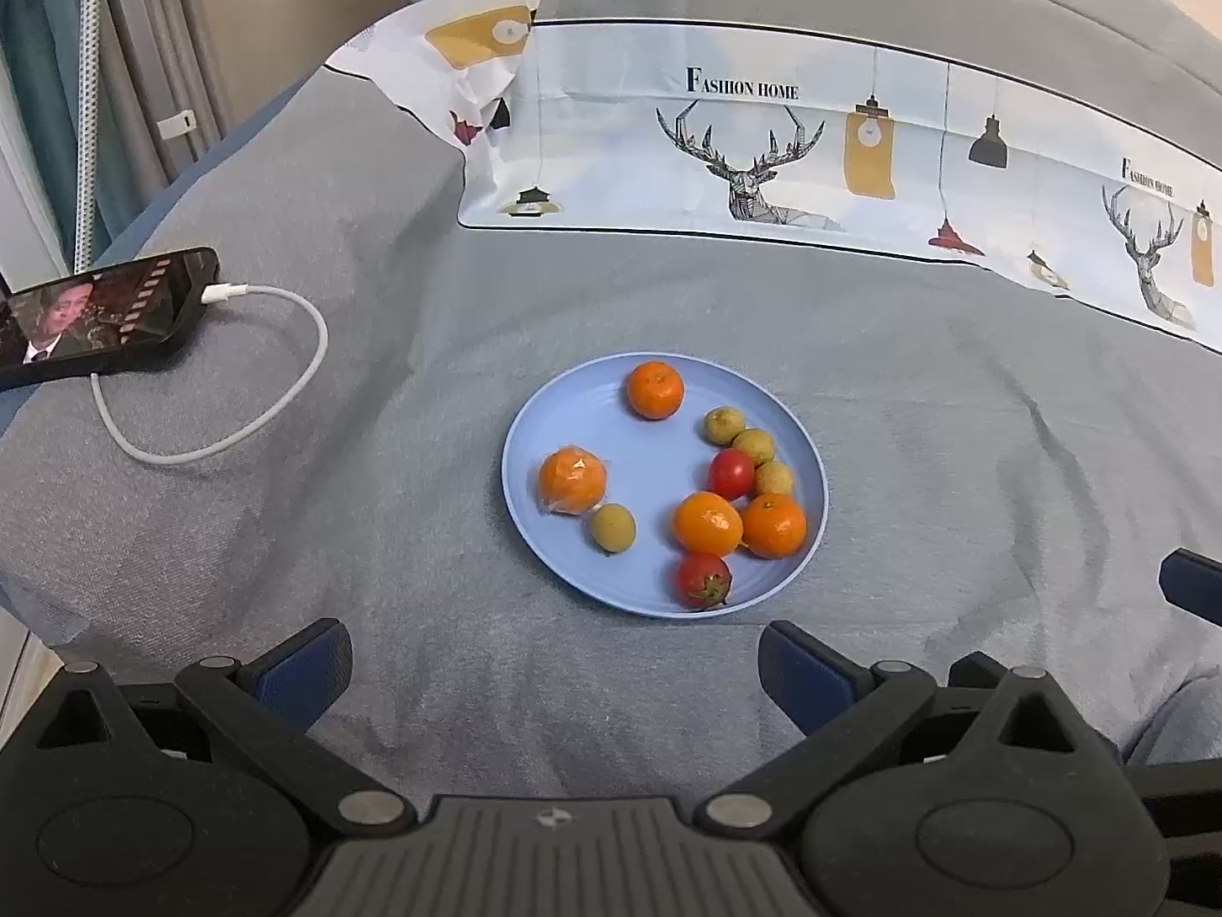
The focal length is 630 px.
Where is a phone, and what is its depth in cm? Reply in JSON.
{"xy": [125, 316], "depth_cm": 23.6}
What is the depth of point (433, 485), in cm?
38.4
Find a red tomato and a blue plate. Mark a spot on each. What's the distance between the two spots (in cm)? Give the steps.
Red tomato: pixel (701, 574), depth ≈ 31.9 cm
Blue plate: pixel (654, 461), depth ≈ 39.6 cm
Difference in the image plane ≈ 6.2 cm
Depth difference = 39.6 − 31.9 = 7.7 cm
Total distance = √(difference in the image plane² + depth difference²) = √(6.2² + 7.7²) = 9.9 cm
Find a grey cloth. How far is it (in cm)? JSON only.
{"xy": [1019, 449], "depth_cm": 39.9}
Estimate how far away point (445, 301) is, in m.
0.494
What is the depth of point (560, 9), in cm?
53.2
